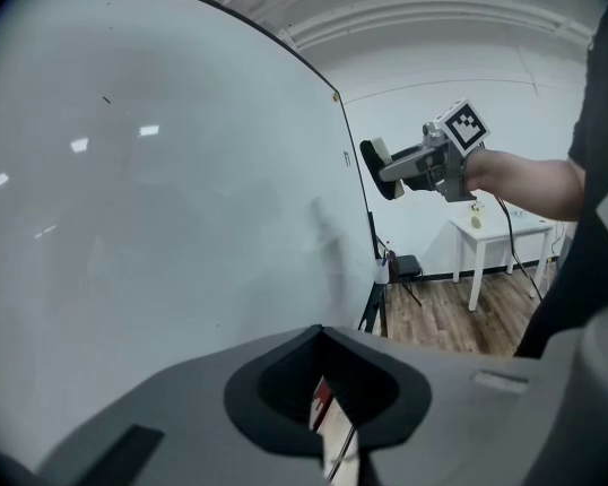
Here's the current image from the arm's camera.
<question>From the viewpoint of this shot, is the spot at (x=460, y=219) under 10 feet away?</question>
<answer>yes</answer>
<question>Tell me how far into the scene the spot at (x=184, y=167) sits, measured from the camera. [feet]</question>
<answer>approx. 0.5 feet</answer>
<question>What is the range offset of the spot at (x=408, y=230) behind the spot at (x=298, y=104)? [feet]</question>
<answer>approx. 4.3 feet</answer>
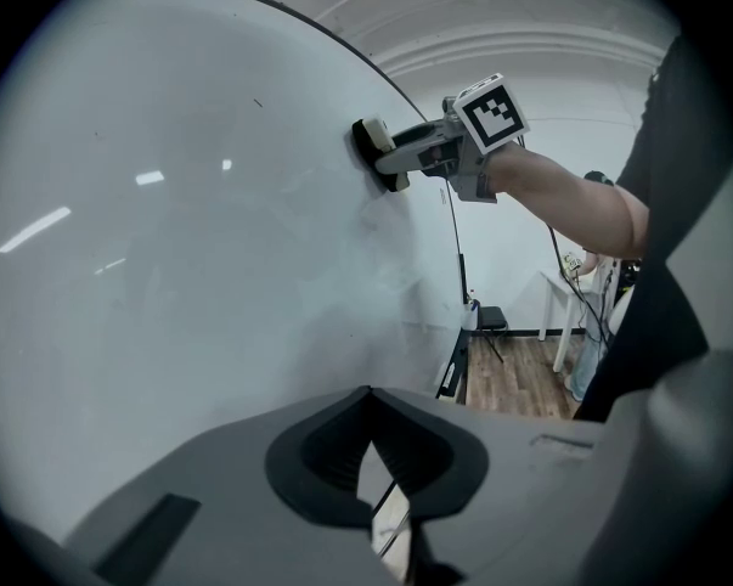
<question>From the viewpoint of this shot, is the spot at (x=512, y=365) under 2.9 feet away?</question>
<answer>no</answer>
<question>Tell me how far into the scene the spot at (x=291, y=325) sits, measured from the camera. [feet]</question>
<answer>approx. 0.5 feet</answer>
